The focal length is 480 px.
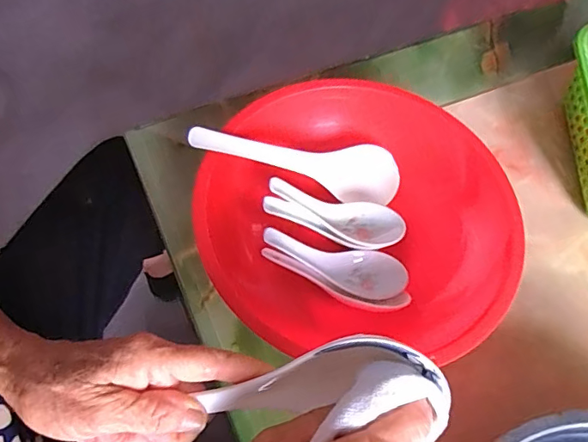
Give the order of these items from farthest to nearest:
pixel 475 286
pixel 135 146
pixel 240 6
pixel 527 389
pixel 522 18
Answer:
pixel 240 6
pixel 522 18
pixel 135 146
pixel 527 389
pixel 475 286

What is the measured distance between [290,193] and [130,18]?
4.180 ft

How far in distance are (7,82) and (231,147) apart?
1540 mm

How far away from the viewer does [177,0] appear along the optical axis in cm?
137.9

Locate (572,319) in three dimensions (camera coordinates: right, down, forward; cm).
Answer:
(24.3, 8.6, 44.7)

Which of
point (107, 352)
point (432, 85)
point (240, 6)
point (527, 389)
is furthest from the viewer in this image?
point (240, 6)

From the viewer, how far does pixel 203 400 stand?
0.855 feet

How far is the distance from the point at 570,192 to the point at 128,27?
4.420 ft

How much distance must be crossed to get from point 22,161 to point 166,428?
5.403ft

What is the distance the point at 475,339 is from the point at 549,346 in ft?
0.419

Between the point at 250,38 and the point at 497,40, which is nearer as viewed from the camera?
the point at 497,40

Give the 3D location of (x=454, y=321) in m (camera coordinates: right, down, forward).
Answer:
(0.115, 0.072, 0.360)

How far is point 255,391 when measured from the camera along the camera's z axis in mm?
264

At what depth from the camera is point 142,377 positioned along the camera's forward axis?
24.6cm

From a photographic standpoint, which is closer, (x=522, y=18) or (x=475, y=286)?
(x=475, y=286)

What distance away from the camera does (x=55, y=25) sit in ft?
4.952

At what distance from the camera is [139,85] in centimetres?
150.2

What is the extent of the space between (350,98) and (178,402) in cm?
29.9

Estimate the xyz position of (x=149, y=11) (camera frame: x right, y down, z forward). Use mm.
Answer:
(-430, -623, 1409)

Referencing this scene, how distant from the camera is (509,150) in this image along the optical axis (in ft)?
1.712

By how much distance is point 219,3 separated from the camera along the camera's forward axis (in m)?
1.376

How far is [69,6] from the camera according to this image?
58.12 inches

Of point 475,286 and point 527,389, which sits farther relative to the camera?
point 527,389
